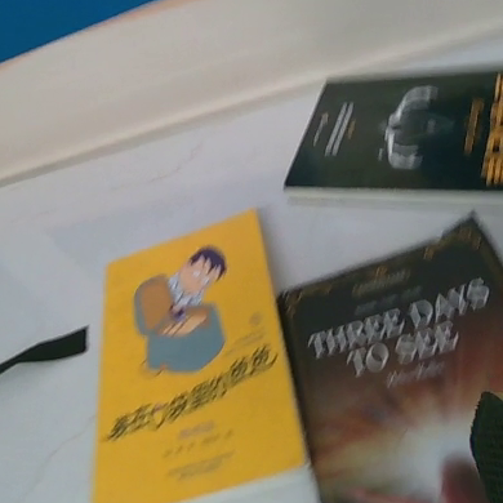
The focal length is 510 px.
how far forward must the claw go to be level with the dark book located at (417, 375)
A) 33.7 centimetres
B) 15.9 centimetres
B) 15.9 centimetres

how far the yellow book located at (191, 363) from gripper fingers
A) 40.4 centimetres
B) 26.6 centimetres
B) 26.6 centimetres

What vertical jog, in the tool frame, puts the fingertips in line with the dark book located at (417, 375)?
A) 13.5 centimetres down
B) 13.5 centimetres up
A) 13.5 centimetres down

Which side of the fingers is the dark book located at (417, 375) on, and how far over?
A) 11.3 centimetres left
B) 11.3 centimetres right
B) 11.3 centimetres right

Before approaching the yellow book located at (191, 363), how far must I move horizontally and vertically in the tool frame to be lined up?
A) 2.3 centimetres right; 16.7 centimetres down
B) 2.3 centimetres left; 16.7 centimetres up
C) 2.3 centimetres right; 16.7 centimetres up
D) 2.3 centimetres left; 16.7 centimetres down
D) 2.3 centimetres left; 16.7 centimetres down

